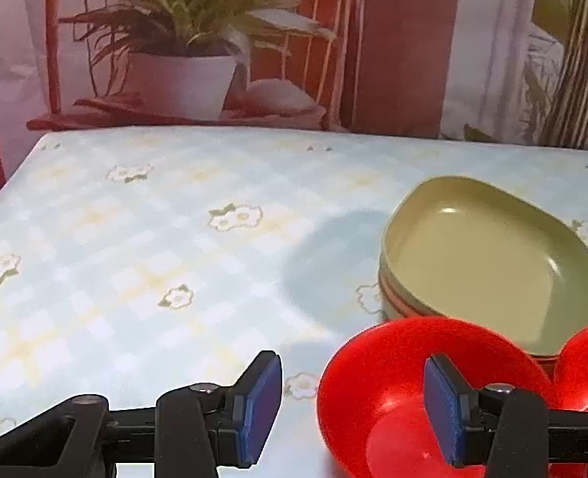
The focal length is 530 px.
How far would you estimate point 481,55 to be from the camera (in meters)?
0.592

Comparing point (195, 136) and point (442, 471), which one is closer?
point (442, 471)

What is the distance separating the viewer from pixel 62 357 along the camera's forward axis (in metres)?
0.322

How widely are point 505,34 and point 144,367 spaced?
0.535 m

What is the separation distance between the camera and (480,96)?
624mm

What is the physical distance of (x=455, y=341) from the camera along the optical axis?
0.897 ft

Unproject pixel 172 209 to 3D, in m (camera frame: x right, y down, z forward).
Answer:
(-0.105, -0.025, 0.456)

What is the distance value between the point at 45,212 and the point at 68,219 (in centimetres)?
3.2

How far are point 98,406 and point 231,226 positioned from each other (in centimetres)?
34.4

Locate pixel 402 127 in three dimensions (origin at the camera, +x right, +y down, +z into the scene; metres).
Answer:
(0.137, -0.143, 0.667)

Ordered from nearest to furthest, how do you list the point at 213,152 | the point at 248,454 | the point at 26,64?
the point at 248,454 → the point at 213,152 → the point at 26,64

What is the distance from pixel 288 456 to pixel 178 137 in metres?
0.399

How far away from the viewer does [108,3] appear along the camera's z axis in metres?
0.598

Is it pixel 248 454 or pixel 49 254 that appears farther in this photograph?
pixel 49 254

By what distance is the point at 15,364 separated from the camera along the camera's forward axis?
1.032 feet

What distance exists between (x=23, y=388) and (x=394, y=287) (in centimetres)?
23.9

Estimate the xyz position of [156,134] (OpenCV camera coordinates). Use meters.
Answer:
(-0.156, -0.116, 0.583)

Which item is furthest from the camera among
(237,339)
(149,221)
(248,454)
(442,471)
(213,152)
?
(213,152)

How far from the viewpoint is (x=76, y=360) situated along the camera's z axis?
0.319 m

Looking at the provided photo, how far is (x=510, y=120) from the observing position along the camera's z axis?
63.6cm

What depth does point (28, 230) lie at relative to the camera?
43.4 cm

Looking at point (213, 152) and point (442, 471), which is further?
point (213, 152)

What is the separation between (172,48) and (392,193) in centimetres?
34.4
